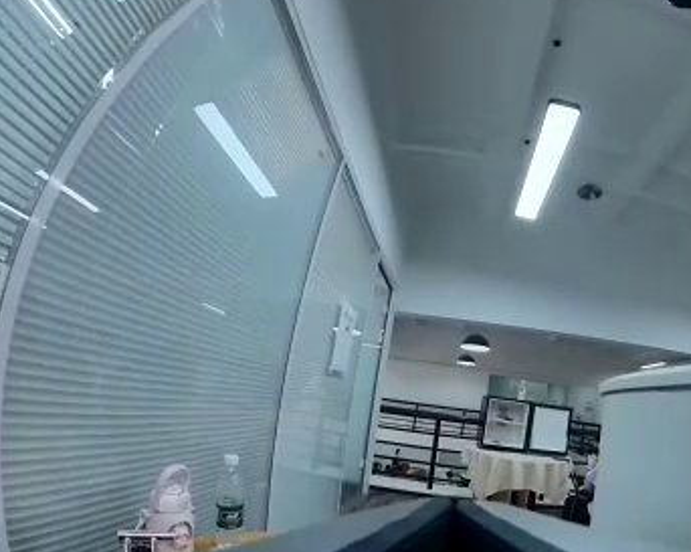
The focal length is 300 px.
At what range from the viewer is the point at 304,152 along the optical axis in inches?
54.84

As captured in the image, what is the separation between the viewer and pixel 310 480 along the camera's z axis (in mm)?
1599

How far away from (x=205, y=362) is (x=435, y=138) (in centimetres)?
280.7

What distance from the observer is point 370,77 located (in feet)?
6.321

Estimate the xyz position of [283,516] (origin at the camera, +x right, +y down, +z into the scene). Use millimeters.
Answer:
(-398, 1169, 1291)

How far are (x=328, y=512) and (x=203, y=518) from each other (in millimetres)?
1418

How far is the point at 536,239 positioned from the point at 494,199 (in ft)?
2.571

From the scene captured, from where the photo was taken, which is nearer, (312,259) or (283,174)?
(283,174)

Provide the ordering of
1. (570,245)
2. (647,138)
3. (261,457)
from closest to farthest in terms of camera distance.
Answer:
(261,457) < (647,138) < (570,245)

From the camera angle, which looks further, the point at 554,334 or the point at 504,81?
the point at 554,334

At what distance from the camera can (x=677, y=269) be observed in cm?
258.2

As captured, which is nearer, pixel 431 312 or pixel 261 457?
pixel 261 457

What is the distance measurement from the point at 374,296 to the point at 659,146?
3010 millimetres

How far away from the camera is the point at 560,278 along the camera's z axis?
307.4 cm

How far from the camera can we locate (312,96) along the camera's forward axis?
1362mm

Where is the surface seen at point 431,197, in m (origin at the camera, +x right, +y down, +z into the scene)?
(0.965, -0.961, 3.578)

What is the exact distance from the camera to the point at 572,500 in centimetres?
131.7

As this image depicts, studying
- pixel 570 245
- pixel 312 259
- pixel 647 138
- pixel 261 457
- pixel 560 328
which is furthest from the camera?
pixel 570 245

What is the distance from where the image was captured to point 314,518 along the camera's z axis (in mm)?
1620

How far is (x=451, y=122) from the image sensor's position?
104.42 inches

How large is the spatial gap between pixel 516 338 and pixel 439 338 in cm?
122.5

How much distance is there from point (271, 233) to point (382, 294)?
2016 mm

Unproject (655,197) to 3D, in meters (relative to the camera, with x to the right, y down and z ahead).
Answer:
(3.083, -1.085, 2.189)
